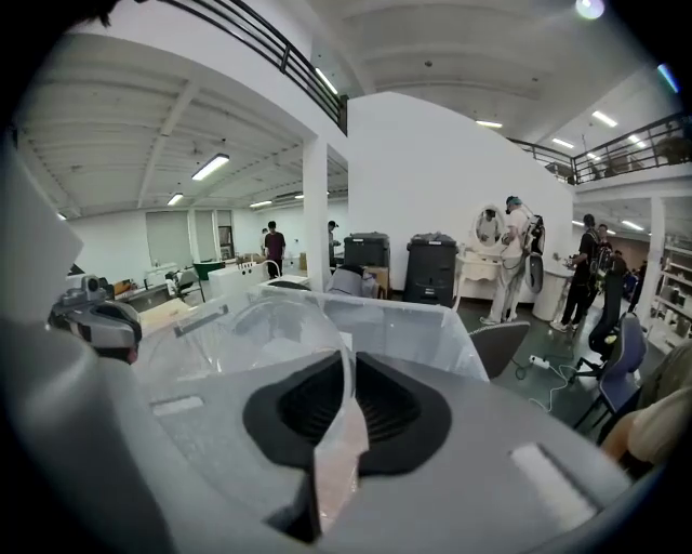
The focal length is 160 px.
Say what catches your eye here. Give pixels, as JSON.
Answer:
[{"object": "transparent plastic cup", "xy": [261, 337]}]

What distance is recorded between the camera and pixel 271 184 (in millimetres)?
4025

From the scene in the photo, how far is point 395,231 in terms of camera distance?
2.493 metres

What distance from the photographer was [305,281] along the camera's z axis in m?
2.091

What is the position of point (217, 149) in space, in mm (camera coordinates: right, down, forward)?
(-2129, -1990, 1830)

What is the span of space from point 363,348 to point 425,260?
162.5cm

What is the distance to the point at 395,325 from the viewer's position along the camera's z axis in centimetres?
36.6

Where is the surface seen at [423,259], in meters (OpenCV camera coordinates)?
(0.851, -0.154, 1.774)

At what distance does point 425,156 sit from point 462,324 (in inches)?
108.85

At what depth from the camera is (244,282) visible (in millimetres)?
3804

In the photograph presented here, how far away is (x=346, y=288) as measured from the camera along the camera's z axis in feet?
4.972

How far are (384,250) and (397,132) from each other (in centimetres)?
200.4

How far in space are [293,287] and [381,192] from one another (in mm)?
2005

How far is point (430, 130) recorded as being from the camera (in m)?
1.908

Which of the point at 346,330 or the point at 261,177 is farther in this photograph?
the point at 261,177

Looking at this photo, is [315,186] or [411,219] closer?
[315,186]

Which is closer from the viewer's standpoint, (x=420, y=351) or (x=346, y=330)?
(x=420, y=351)

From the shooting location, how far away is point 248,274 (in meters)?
3.893
